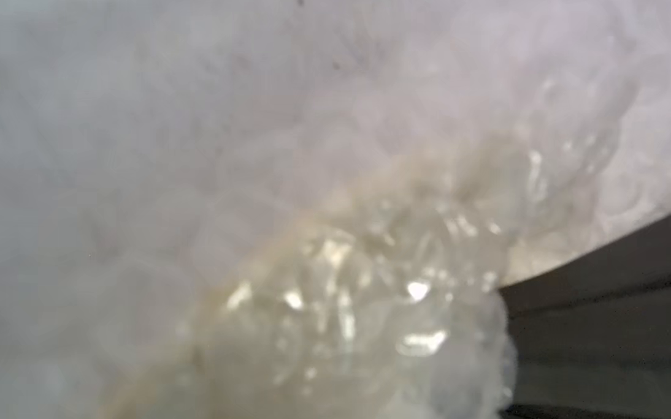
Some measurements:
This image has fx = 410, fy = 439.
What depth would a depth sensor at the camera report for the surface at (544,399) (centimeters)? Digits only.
7.0
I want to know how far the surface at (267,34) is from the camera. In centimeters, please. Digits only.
6.1
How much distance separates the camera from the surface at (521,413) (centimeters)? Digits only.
7.8
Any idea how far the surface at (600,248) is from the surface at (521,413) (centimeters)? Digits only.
3.6
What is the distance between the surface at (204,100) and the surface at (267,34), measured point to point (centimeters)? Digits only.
1.2
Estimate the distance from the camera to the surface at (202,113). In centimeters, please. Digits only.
5.8
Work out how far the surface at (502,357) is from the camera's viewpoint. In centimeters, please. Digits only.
7.3
